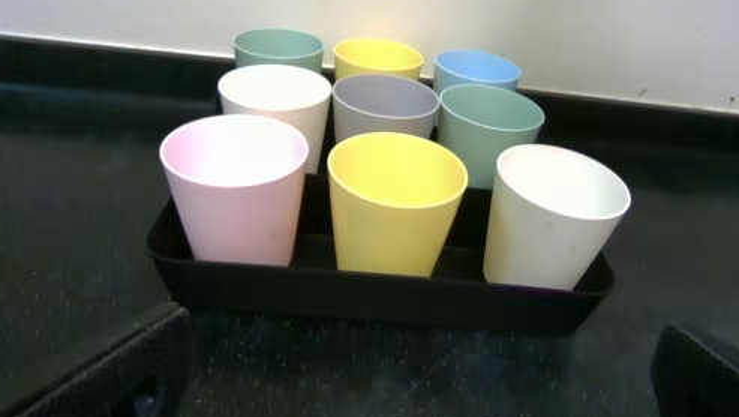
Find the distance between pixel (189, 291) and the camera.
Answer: 278 millimeters
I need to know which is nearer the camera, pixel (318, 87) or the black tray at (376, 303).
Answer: The black tray at (376, 303)
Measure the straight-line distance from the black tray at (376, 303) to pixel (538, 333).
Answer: 102 millimeters
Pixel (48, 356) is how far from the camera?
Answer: 257 millimeters
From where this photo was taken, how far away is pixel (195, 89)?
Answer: 517 millimeters
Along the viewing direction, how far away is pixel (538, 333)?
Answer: 293 millimeters
